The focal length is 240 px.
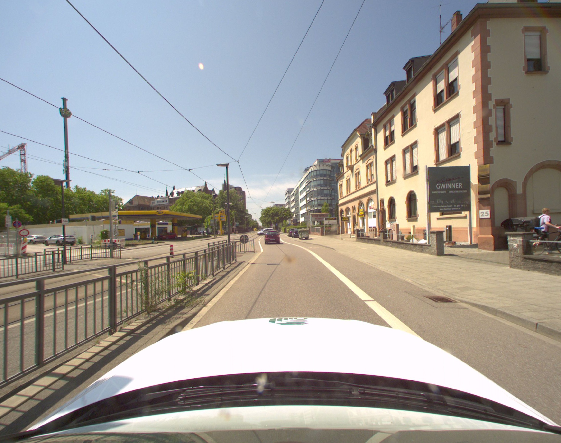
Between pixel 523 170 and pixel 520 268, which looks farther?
pixel 523 170

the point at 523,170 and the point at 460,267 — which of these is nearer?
the point at 460,267

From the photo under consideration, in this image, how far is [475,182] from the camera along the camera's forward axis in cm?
1171

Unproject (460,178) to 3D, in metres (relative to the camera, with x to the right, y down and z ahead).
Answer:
(8.82, -2.05, 11.43)

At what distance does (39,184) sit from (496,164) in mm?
89053

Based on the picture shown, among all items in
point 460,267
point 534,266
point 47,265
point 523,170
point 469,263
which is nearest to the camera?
point 534,266

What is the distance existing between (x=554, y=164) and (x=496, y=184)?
119 inches

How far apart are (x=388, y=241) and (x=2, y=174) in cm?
8529

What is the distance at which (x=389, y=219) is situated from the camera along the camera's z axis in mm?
21210

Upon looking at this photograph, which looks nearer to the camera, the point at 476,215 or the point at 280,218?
the point at 476,215

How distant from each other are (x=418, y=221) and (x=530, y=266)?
11.0m

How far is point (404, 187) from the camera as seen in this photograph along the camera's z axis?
18.4m

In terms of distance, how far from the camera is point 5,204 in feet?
163

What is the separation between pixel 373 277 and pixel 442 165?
11.2 m

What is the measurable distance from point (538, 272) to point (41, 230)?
6343 cm

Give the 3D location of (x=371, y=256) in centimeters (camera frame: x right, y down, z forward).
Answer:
(458, 174, 1173)

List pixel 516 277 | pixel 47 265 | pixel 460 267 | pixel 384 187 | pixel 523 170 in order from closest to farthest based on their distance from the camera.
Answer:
1. pixel 516 277
2. pixel 460 267
3. pixel 523 170
4. pixel 47 265
5. pixel 384 187

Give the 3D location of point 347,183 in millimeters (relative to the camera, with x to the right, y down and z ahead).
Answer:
(9780, -5373, 34250)

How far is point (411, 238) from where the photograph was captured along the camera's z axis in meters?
14.1

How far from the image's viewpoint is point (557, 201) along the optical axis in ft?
37.3

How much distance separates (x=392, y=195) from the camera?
2047cm

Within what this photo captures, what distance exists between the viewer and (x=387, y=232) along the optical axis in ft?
62.0

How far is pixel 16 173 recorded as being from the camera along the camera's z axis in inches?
2353
